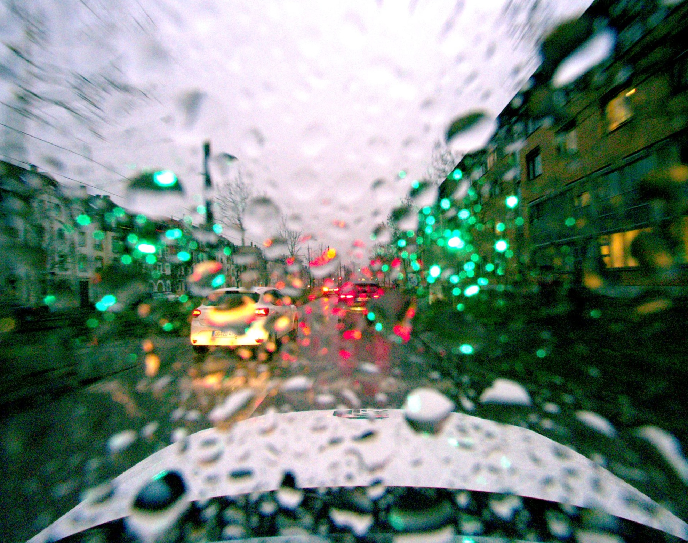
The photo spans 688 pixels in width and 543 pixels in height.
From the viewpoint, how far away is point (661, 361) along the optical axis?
4725mm

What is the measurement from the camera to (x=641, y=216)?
48.1 feet

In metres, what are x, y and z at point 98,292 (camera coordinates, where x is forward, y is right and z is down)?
(50.65, -35.87, 3.08)

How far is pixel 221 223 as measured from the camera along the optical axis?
17.5 metres

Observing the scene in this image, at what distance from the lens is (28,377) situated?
18.0 ft

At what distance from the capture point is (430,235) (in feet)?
49.6

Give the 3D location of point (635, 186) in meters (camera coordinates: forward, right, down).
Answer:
(17.47, 15.46, -4.43)

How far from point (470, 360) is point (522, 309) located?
29.2ft

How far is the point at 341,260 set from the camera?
38.4ft

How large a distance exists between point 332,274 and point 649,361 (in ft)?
28.1

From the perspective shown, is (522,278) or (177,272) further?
(177,272)

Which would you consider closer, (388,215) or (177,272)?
(388,215)

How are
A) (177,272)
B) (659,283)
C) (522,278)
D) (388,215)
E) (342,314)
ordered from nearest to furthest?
(342,314) < (659,283) < (522,278) < (388,215) < (177,272)

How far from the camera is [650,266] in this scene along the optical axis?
46.2ft

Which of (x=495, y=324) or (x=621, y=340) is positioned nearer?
(x=621, y=340)

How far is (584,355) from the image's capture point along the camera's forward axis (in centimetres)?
537

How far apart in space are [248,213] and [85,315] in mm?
13282

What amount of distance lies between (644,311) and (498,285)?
20.1 meters

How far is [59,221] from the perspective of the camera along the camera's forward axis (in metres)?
44.0

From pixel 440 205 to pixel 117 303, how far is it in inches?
1414

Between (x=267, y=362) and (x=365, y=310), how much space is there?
5.41 metres

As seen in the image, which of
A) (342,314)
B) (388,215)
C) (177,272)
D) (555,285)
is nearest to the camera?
(555,285)

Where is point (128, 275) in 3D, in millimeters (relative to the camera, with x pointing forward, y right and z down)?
(54882, -34216, 702)
